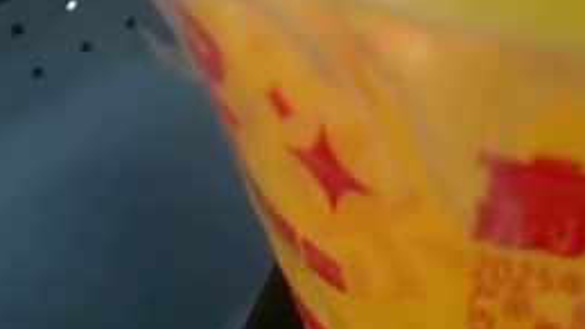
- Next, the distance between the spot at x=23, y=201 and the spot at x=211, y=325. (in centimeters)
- roughly 10.3 centimeters
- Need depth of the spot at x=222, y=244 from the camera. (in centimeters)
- roughly 30.1 centimeters
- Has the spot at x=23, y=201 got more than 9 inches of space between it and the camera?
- yes
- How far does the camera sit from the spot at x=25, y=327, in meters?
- roughly 0.281 meters
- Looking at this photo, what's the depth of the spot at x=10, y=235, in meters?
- roughly 0.311 meters
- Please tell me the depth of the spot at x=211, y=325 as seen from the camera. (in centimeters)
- roughly 27.3 centimeters
